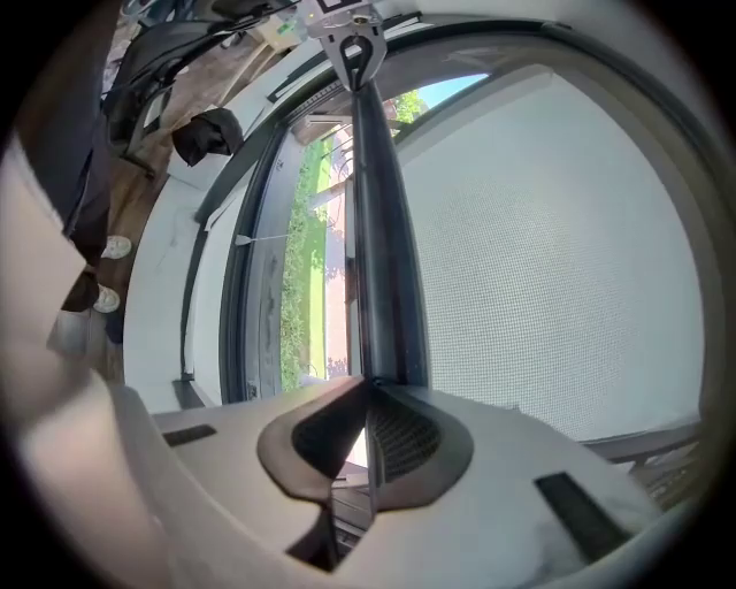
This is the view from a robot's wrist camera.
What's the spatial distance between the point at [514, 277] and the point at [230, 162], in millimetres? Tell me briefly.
Measured point to point, the point at [514, 277] and the point at [230, 162] are 982 mm apart.
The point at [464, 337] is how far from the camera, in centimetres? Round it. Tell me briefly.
Measured from the camera, the point at [464, 337] is 29 cm away.
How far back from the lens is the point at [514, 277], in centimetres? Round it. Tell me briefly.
From the lens, the point at [514, 277] is about 24 cm away.
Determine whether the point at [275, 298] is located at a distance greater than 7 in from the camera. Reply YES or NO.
YES
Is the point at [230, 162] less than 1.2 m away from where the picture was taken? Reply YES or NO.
YES
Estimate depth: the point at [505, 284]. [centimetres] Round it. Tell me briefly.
Measured from the camera, the point at [505, 284] is 25 cm away.
